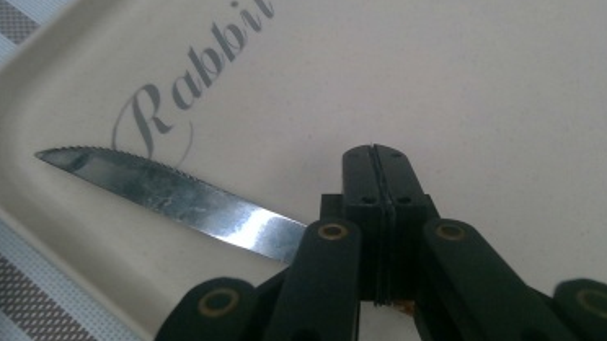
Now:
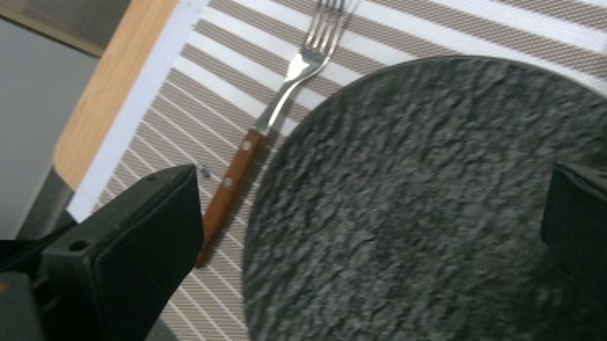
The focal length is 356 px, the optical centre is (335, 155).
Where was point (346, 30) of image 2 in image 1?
out of view
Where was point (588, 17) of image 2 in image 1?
[19, 32]
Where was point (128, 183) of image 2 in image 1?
out of view
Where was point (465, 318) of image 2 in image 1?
out of view
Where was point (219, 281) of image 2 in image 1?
out of view
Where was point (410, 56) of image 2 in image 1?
out of view
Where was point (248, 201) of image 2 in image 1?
out of view
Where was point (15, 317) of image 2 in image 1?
on the gripper
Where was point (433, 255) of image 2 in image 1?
out of view
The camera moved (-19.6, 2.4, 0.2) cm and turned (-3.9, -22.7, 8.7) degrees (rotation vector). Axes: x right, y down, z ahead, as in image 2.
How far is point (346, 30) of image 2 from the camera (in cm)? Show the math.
Same point in image 1: out of view, so can't triangulate
Depth by eye ≈ 22.9 cm
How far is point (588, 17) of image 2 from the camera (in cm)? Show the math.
Same point in image 1: (19, 32)
Lens distortion: small
With the camera's turn undone = (19, 32) rotated by (3.9, 22.7, -8.7) degrees = (197, 65)
Shift in x = 197 - 588 = -391 px
Pixels from centre = 197 - 335 = -138 px
Depth = (focal length * move right - pixels from centre * move ahead) / shift = (356 * (-19.6) - (-138) * 0.2) / (-391) = (-6977.6 - (-27.6)) / (-391) = -6950 / (-391) = 17.8 cm
